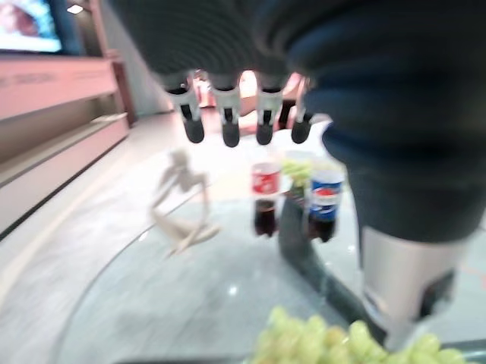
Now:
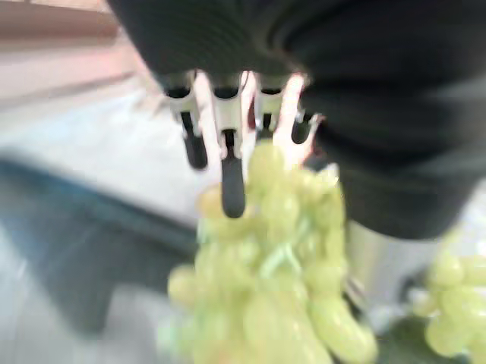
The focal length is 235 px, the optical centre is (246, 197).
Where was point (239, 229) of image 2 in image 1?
[344, 349]
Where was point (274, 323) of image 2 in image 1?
out of view
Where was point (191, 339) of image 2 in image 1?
out of view
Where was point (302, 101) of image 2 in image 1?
on the gripper
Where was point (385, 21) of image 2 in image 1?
on the gripper
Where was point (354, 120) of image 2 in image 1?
on the gripper
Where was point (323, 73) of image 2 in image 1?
on the gripper
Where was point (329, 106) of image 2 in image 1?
on the gripper
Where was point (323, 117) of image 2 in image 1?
on the gripper
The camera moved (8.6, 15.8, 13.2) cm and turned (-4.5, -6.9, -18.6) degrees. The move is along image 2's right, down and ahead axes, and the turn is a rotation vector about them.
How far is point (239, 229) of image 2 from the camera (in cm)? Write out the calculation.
Same point in image 1: (344, 349)
Lens distortion: small
Corrected for the turn = (344, 349) rotated by (4.5, 6.9, 18.6) degrees = (321, 357)
Parallax in y = 357 − 229 = 128 px
Pixels from centre = 357 − 197 = 160 px
Depth = (focal length × move down − pixels from centre × move ahead) ÷ parallax = (235 × 15.8 − 160 × 13.2) ÷ 128 = (3713 − 2112) ÷ 128 = 1601 ÷ 128 = 12.5 cm
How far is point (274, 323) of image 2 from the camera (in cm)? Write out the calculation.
Same point in image 1: out of view, so can't triangulate
Depth ≈ 8.9 cm
